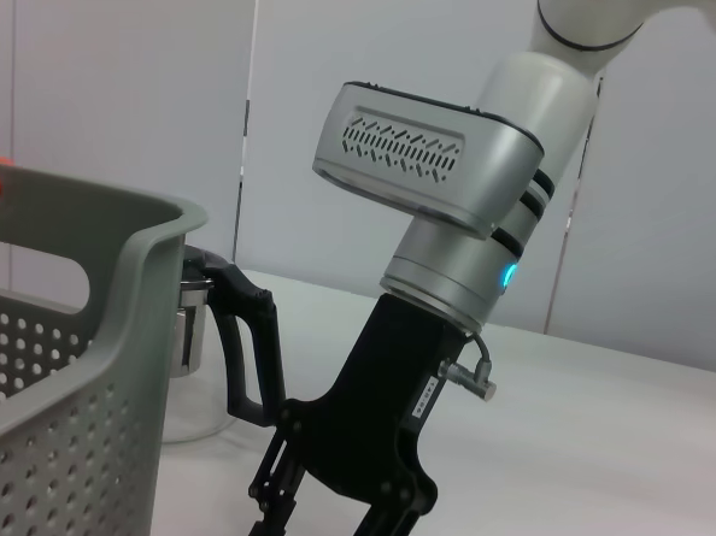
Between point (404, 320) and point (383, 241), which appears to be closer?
point (404, 320)

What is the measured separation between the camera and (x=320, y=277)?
0.901 metres

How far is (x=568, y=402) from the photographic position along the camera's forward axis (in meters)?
0.664

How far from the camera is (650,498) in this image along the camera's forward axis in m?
0.529

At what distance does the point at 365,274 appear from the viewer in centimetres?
88.8

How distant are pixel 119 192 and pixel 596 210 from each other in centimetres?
61.6

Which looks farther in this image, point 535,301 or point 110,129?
point 535,301

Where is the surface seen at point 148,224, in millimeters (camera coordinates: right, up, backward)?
(-90, 19, -313)

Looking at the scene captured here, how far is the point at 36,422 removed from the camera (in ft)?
0.688

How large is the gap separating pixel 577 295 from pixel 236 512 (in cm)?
53.2

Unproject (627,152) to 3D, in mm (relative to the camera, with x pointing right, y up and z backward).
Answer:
(286, 123, -794)

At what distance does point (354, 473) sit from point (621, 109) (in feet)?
1.939

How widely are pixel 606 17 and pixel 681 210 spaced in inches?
19.32

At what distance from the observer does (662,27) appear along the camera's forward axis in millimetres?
757

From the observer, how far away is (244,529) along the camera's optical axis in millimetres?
420

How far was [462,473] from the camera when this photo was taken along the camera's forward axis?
51.7 centimetres

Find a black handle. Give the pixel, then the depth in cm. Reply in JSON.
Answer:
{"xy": [235, 361], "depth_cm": 49.7}

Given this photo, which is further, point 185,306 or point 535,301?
point 535,301
